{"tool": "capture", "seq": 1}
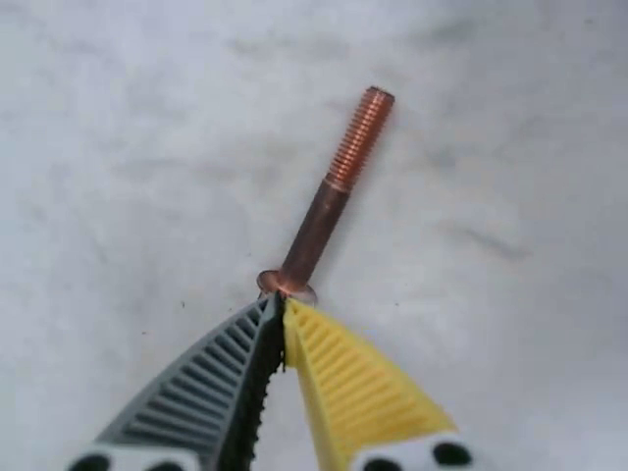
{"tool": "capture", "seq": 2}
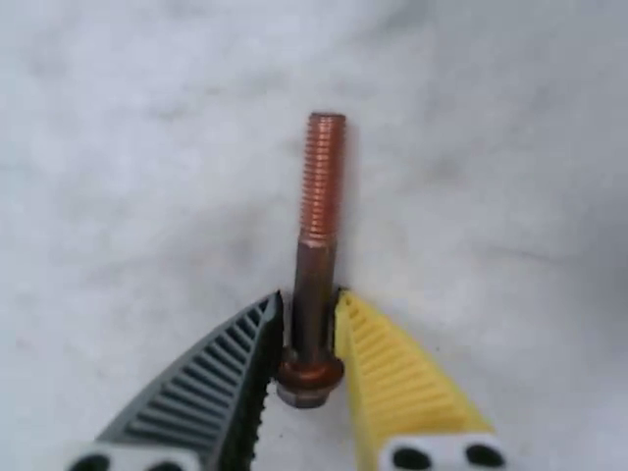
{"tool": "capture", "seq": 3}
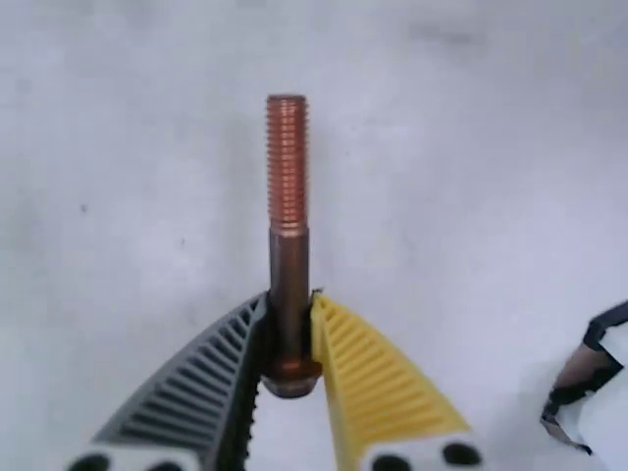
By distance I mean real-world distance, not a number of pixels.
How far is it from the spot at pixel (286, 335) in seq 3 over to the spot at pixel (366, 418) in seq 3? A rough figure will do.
4 cm
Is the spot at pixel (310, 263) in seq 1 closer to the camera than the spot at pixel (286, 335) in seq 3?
No
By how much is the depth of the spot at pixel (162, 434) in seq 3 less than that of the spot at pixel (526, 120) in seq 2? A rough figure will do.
2 cm
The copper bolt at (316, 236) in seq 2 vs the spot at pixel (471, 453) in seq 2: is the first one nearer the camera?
No
